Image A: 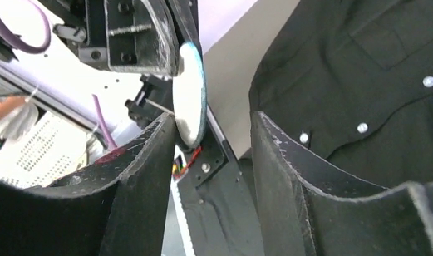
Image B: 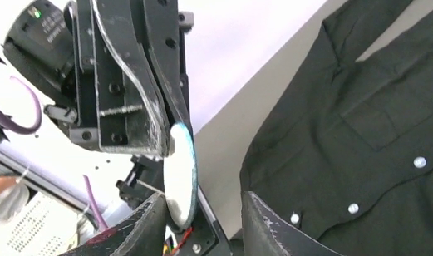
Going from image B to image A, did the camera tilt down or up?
down
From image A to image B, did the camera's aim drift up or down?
up
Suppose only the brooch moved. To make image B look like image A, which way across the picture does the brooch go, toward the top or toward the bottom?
toward the top
